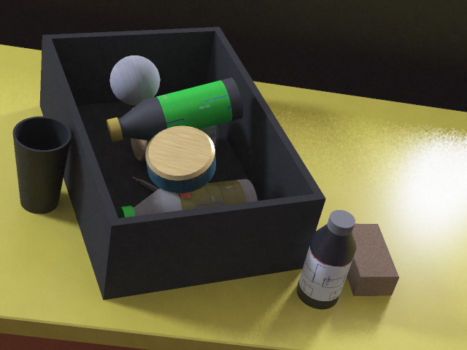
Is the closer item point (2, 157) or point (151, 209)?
point (151, 209)

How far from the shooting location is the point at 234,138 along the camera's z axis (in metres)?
1.272

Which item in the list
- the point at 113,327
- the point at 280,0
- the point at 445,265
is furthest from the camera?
the point at 280,0

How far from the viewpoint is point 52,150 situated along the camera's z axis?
3.442ft

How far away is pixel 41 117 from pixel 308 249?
0.367m

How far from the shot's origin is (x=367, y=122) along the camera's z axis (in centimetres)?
139.8

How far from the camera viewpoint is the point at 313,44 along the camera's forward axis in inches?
60.33

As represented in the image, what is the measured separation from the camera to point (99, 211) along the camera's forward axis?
100.2cm

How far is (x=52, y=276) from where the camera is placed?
3.435 feet

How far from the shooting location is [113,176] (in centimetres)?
119.6

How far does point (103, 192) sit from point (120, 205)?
0.161m

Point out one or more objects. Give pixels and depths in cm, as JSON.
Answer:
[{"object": "bottle", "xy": [327, 262], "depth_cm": 102.8}, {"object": "can", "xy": [181, 159], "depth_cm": 107.5}]

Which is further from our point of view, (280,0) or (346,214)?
(280,0)

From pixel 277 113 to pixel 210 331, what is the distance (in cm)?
45.7

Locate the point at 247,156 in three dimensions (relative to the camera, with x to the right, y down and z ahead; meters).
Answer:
(0.020, -0.026, 1.234)

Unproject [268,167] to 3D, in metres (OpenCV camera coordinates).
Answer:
(0.046, -0.010, 1.173)

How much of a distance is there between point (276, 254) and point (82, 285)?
0.236 meters

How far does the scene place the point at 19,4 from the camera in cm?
148.7
